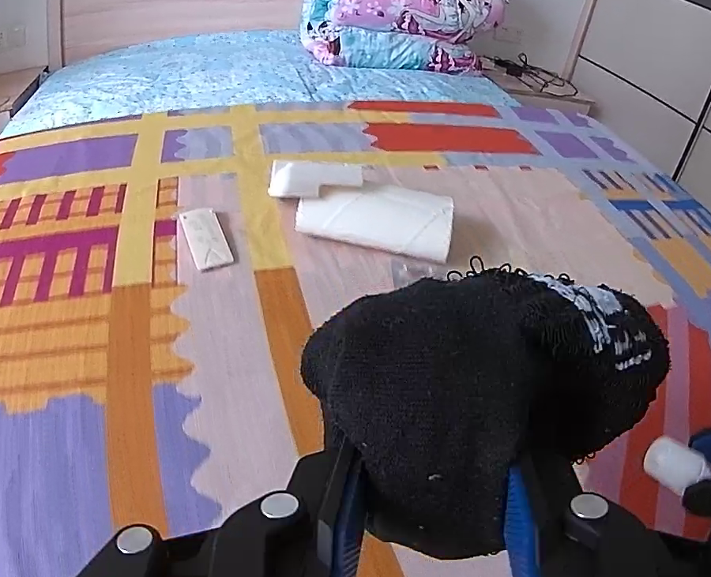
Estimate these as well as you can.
Question: Guess how far the white box located at <314, 179> is from the lens.
Answer: 29.7 centimetres

Question: Find the real distance, not the image one, between the balled black sock located at <475, 395> and the white box located at <314, 179>.
Answer: 23.1 centimetres

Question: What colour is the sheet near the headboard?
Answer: The sheet near the headboard is light blue.

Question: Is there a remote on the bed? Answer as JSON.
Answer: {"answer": "yes"}

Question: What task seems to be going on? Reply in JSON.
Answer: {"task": "picking up a balled sock from a bed"}

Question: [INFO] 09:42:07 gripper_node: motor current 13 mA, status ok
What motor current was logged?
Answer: The logged motor current was 13 mA.

Question: Using depth, how far is the white remote located at <207, 241> from the patchwork bedspread located at <25, 355>?
Answer: 13.4 centimetres

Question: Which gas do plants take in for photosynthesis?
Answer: Carbon dioxide

